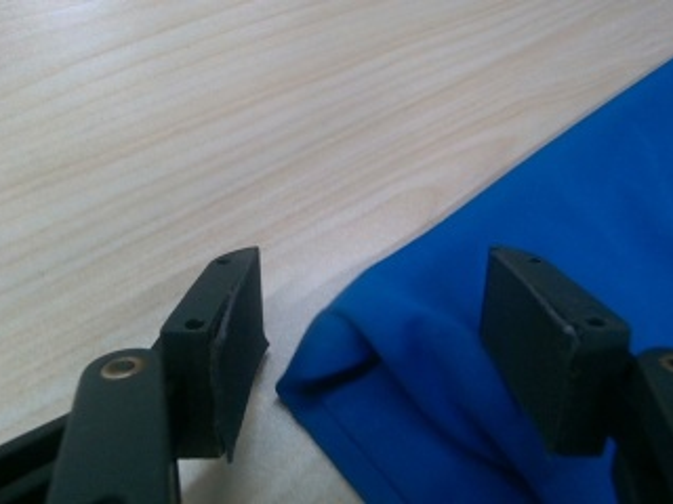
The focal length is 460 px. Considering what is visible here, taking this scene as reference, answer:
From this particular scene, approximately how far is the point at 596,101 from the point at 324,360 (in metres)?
0.16

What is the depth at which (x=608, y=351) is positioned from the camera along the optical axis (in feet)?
0.22

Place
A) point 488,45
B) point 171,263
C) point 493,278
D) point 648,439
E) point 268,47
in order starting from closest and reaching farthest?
point 648,439
point 493,278
point 171,263
point 268,47
point 488,45

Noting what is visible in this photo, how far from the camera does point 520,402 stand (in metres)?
0.08

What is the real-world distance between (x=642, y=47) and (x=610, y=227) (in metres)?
0.12

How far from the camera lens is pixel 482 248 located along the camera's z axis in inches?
4.66

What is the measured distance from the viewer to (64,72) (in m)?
0.15

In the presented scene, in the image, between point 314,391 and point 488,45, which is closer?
point 314,391

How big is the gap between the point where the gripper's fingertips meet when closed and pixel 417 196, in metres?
0.04

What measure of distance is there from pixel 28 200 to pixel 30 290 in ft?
0.09

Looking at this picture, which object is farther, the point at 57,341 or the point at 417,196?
the point at 417,196

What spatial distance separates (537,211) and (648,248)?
0.04m

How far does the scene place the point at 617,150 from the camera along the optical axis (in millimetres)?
162

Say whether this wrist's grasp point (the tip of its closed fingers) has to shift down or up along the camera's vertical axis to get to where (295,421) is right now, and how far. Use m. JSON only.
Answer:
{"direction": "down", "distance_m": 0.030}

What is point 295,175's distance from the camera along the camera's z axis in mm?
138

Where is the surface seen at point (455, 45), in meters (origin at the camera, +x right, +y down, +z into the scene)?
(0.048, -0.085, 0.186)

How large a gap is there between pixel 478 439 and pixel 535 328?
1.03 inches

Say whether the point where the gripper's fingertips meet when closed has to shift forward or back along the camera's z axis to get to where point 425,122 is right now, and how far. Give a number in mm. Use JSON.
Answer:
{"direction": "forward", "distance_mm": 45}

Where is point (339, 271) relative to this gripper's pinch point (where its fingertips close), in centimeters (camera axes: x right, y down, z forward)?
(-0.7, -0.2, 0.9)

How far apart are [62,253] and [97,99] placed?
5.7cm

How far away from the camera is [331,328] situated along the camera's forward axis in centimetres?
9.1

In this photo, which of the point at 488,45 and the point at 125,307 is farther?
the point at 488,45

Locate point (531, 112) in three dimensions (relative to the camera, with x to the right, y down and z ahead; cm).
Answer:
(7.2, -5.2, 17.0)

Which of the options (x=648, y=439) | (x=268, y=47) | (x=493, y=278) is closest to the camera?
(x=648, y=439)

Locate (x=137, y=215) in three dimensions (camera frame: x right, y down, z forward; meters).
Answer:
(-0.054, -0.010, 0.124)

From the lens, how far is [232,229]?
0.410 feet

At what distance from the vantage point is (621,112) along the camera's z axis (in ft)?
0.57
